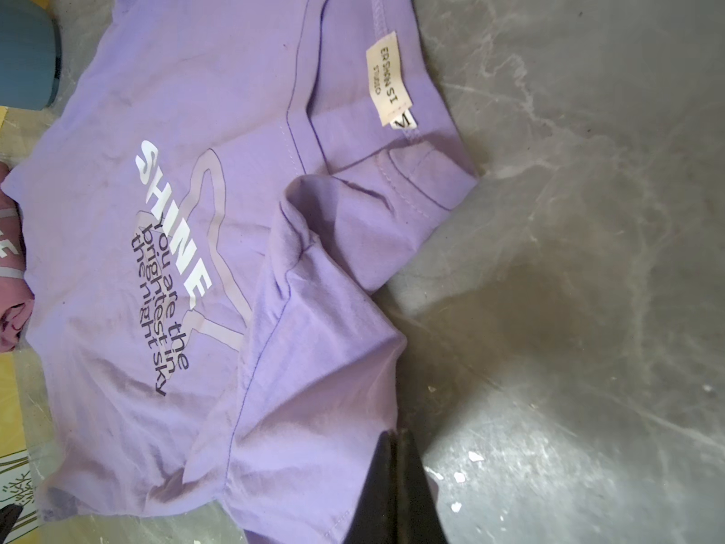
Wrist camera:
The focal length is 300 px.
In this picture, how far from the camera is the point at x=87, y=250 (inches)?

Maybe 13.5 inches.

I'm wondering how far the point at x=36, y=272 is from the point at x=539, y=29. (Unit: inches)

Roughly 23.9 inches.

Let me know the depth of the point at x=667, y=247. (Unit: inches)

The camera is 3.7 inches from the point at x=667, y=247.

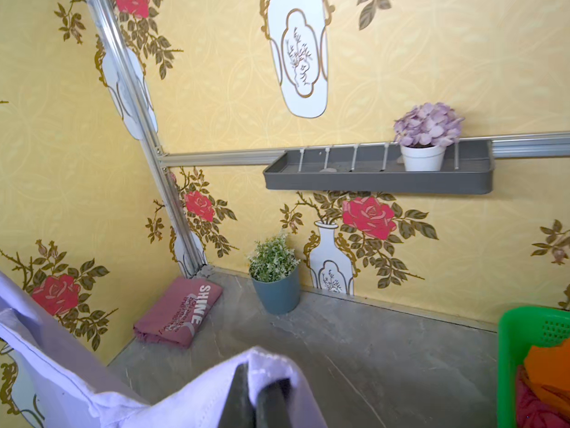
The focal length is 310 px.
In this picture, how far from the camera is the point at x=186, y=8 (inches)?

Maybe 26.6 inches.

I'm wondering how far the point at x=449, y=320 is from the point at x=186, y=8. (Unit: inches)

Roughly 36.2 inches.

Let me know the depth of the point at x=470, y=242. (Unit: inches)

The camera is 27.9 inches from the point at x=470, y=242.

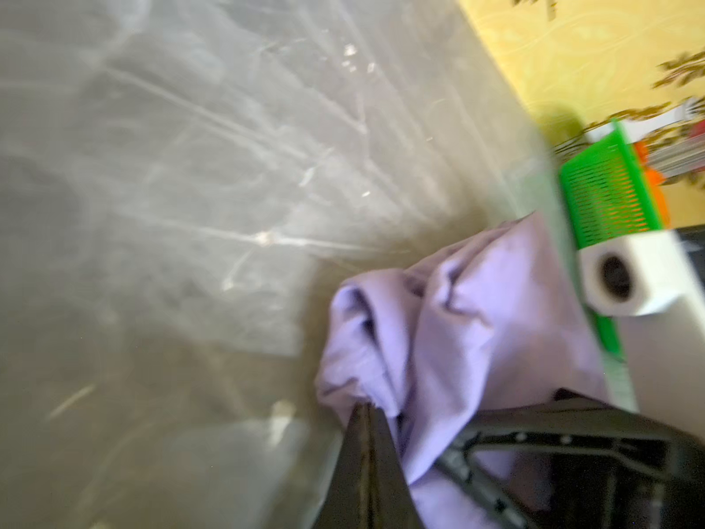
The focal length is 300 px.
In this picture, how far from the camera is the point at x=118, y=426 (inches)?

Maybe 2.6 inches.

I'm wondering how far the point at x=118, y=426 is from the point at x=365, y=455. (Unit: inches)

Roughly 2.1 inches.

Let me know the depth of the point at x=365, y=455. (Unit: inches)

The camera is 2.9 inches from the point at x=365, y=455.

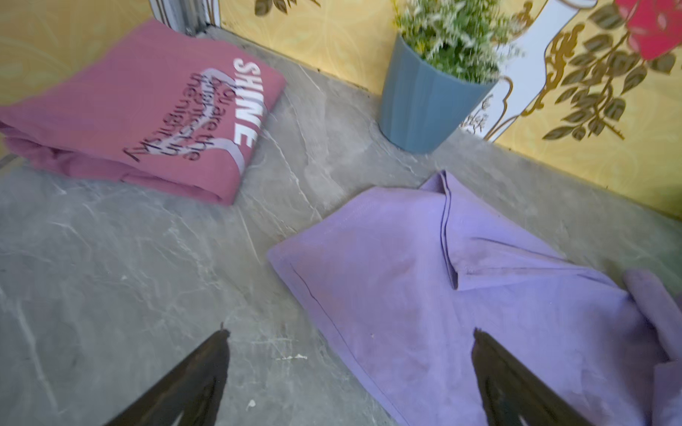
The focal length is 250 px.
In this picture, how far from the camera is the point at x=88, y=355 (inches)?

Maybe 7.2 inches.

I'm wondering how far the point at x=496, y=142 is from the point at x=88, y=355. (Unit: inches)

Roughly 24.0 inches.

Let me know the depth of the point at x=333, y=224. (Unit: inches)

The camera is 11.1 inches from the point at x=333, y=224.

